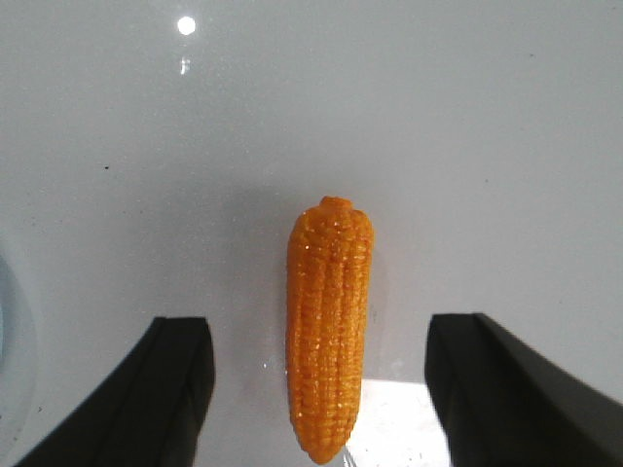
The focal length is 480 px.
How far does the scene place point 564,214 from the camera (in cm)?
29.1

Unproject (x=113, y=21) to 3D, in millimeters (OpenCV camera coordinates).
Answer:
(-123, -127, 306)

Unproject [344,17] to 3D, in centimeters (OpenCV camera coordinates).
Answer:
(2.3, -12.9, 30.5)

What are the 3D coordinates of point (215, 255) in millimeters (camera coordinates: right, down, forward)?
(-56, 20, 290)

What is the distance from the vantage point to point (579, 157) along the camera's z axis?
295 millimetres

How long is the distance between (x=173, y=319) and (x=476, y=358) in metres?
0.07

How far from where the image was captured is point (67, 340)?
28.6 centimetres

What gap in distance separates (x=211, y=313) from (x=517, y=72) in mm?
239

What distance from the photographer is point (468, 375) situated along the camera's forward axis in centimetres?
9.3

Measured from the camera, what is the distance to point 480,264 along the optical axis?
0.947 feet

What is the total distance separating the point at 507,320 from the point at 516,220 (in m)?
0.06

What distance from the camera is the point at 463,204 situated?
29.2 centimetres

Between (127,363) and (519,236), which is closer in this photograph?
(127,363)

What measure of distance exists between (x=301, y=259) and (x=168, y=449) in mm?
171

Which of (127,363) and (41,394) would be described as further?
(41,394)

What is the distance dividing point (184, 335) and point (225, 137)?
0.687 ft

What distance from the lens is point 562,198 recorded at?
29.2cm

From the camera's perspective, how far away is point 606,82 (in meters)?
0.30

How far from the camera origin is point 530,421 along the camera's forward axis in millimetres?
80

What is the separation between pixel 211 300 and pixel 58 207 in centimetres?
10.9
